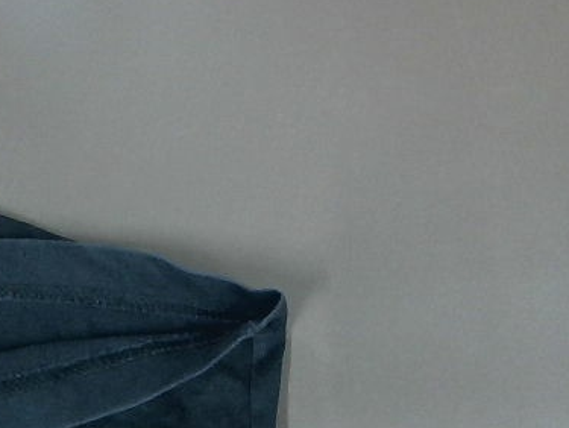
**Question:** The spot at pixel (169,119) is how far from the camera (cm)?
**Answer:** 29.0 cm

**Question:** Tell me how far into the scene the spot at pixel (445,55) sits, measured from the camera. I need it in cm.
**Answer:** 30.6 cm

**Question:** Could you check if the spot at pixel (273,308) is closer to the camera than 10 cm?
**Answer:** No

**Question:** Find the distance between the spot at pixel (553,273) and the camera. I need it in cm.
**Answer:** 27.7 cm

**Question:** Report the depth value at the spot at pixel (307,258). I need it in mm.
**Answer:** 270 mm

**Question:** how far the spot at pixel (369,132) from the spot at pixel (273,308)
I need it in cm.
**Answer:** 8.3 cm

